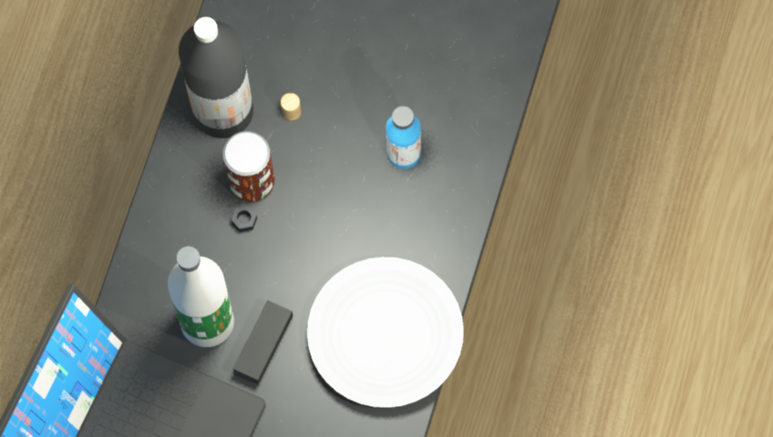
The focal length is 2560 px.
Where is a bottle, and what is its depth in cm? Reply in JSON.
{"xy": [216, 78], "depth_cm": 349.4}
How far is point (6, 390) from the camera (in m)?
4.354
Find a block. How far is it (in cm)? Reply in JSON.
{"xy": [262, 341], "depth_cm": 359.1}
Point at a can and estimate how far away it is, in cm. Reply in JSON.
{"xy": [249, 166], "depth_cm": 357.0}
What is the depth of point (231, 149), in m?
3.578
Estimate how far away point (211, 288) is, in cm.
342.4
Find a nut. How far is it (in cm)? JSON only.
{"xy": [240, 212], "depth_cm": 366.5}
